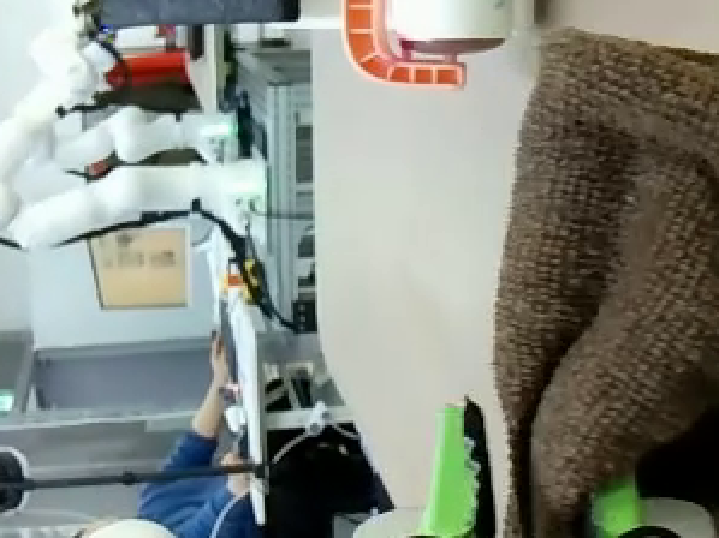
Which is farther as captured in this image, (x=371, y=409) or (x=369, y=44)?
(x=371, y=409)

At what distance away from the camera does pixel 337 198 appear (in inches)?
27.82

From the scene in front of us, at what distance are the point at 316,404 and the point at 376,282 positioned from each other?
70.54 inches

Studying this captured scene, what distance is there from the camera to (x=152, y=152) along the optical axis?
2386mm

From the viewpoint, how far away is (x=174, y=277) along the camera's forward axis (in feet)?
9.799

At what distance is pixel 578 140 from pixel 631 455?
44 mm

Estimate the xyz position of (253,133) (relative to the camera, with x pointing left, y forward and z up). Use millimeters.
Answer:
(272, 2220, 347)

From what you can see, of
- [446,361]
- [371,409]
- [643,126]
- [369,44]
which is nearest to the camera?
[643,126]

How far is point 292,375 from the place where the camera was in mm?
2341

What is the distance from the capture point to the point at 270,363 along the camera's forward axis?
7.600ft

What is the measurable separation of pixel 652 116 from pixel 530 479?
5.4 cm

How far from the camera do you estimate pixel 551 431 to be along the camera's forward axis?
0.384 feet

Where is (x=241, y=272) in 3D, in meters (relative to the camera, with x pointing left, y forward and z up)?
(0.307, 2.274, -0.011)

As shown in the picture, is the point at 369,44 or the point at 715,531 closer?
the point at 715,531

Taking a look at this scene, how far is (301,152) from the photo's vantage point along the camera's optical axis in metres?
2.083

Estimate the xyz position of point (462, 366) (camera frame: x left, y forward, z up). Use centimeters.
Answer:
(-5.2, 43.9, -4.9)

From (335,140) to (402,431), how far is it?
257 millimetres

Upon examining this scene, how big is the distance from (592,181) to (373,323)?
0.501 metres

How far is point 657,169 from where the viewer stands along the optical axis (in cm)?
11.4

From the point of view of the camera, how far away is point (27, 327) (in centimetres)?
538.4

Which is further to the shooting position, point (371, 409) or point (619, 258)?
point (371, 409)

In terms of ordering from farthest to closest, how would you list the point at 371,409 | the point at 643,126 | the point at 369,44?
1. the point at 371,409
2. the point at 369,44
3. the point at 643,126

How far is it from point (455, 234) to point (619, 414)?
1.064 ft
